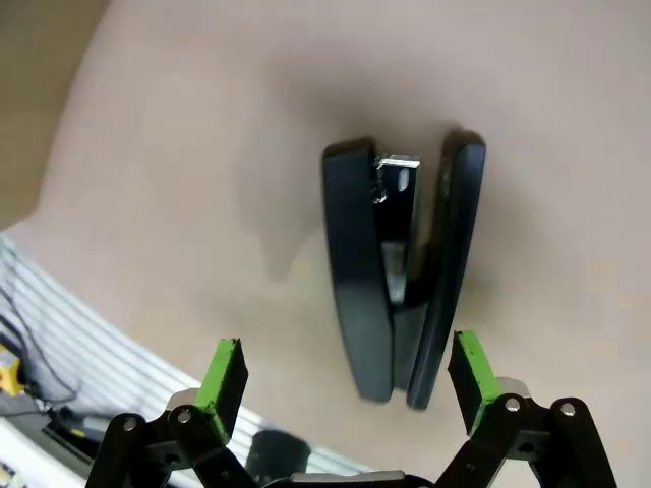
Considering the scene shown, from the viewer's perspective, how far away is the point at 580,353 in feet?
0.57

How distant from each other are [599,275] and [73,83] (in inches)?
11.10

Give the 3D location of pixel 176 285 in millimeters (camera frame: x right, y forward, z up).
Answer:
(-77, 182, -18)

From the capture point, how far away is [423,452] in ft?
0.71

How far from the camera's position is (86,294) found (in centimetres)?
19.5

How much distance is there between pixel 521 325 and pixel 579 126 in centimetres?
10.1

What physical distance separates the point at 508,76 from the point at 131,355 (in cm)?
46.9

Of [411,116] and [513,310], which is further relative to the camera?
[513,310]

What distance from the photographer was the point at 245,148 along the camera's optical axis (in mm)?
149

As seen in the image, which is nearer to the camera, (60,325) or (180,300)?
(180,300)

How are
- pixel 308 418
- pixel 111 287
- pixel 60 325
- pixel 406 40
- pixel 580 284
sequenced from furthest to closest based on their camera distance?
pixel 60 325
pixel 308 418
pixel 111 287
pixel 580 284
pixel 406 40

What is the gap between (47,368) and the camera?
45.5cm

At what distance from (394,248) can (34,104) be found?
0.563ft

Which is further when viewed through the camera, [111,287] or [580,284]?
[111,287]

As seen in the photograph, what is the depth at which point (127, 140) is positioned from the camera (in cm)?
15.2

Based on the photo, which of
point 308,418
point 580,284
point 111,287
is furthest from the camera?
point 308,418

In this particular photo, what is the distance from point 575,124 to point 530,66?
32mm

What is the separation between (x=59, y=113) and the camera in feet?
0.48

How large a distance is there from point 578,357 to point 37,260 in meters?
0.34

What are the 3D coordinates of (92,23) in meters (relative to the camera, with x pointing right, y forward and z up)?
(-0.108, 0.123, 0.105)

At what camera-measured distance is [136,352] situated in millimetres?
406

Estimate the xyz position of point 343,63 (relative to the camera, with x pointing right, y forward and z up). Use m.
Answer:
(0.007, 0.131, 0.072)

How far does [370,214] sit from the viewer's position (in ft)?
0.42
